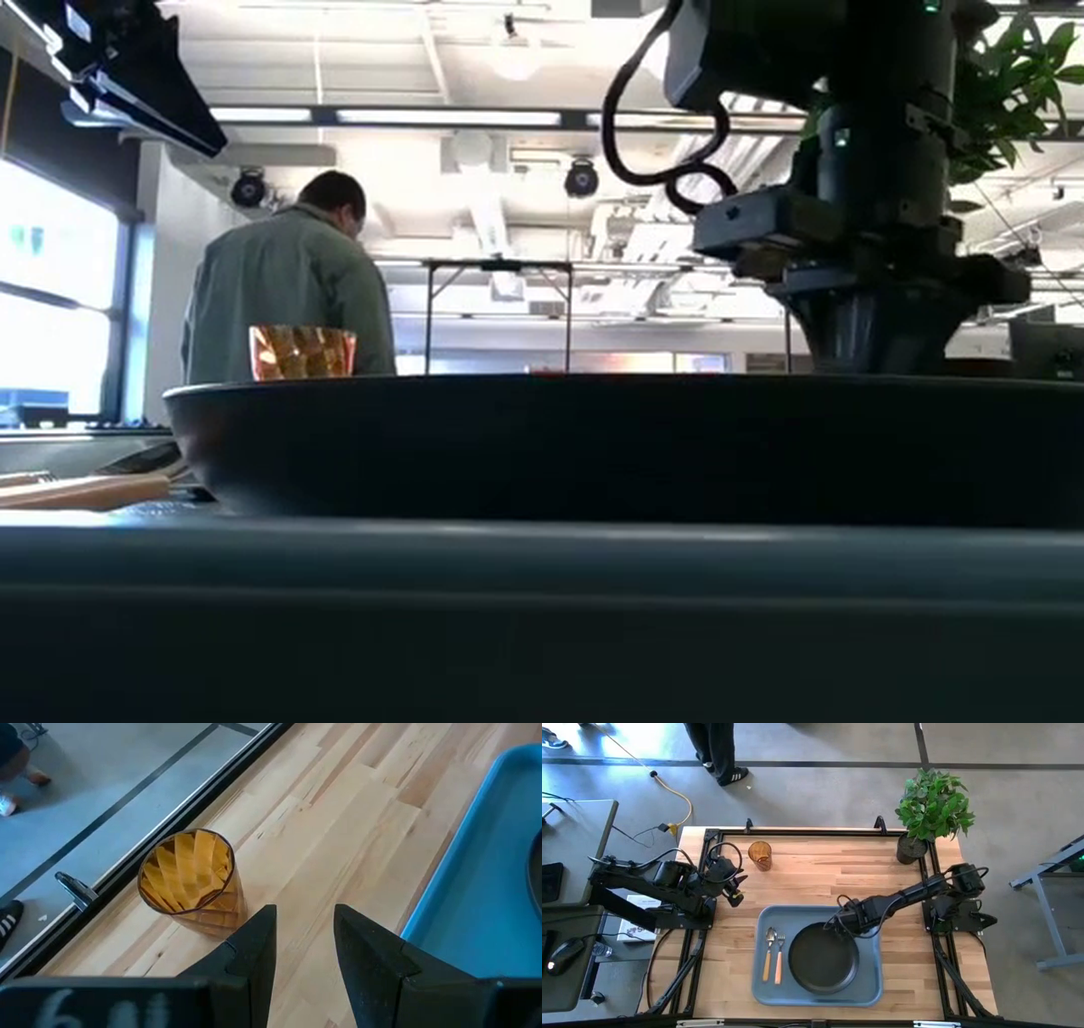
How far is the tray at (479, 892) from where the fingertips are? No need to be exact. Tell me briefly.
Distance from the fingertips to the tray at (479, 892): 0.31 m.
